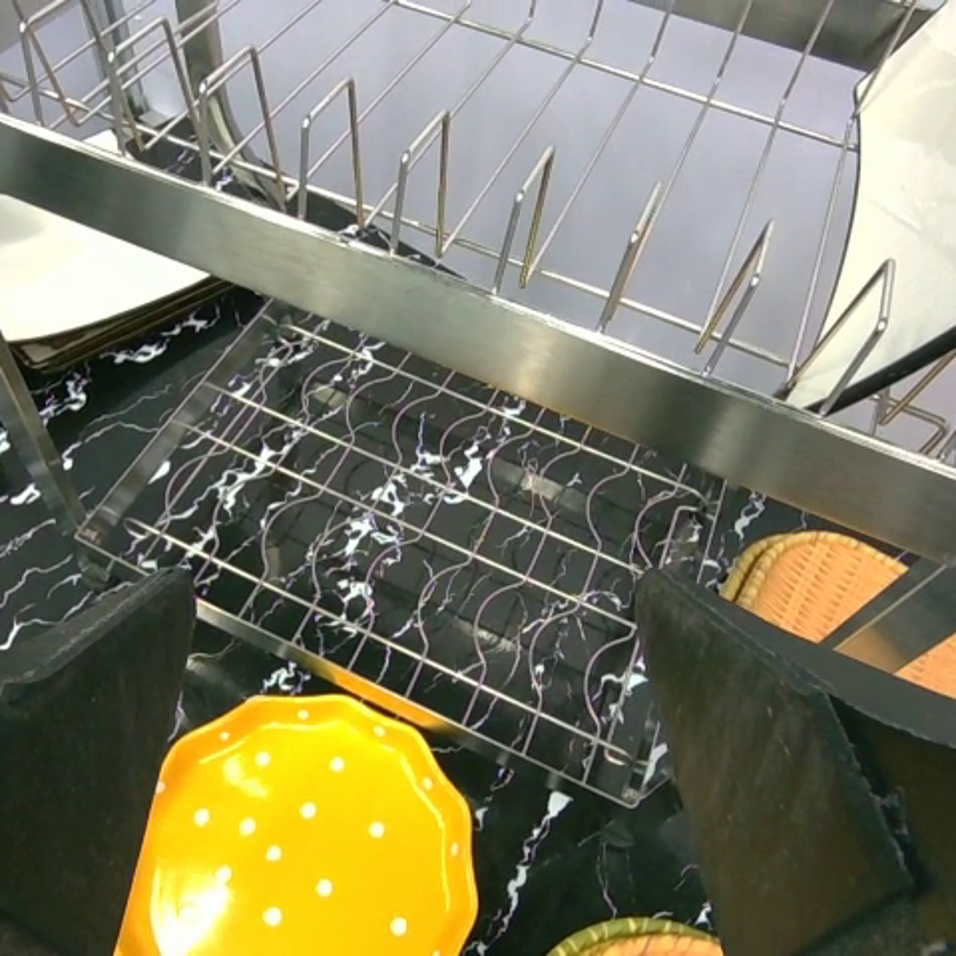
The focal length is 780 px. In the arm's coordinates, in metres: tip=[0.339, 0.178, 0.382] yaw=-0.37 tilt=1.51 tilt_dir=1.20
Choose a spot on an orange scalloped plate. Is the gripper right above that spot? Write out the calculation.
Orange scalloped plate: pixel (309, 831)
Where the gripper would land: (363, 891)
Gap right in the image ≈ -0.032 m
Gap up in the image ≈ 0.030 m
Image right, in the arm's axes = (cos(yaw), sin(yaw)) = (cos(-0.37), sin(-0.37)) = (0.932, -0.362)
Image up, in the arm's axes = (-sin(yaw), cos(yaw)) = (0.362, 0.932)
Move = gap right * image right + gap up * image up = -0.032 * (0.932, -0.362) + 0.030 * (0.362, 0.932) = (-0.019, 0.040) m
New position = tip + move = (0.339, 0.178) + (-0.019, 0.040) = (0.320, 0.218) m
Length of the move = sqrt((-0.019)^2 + 0.040^2) = 0.044 m
Lined up (within 0.02 m)? 0.044 >= 0.02, so no
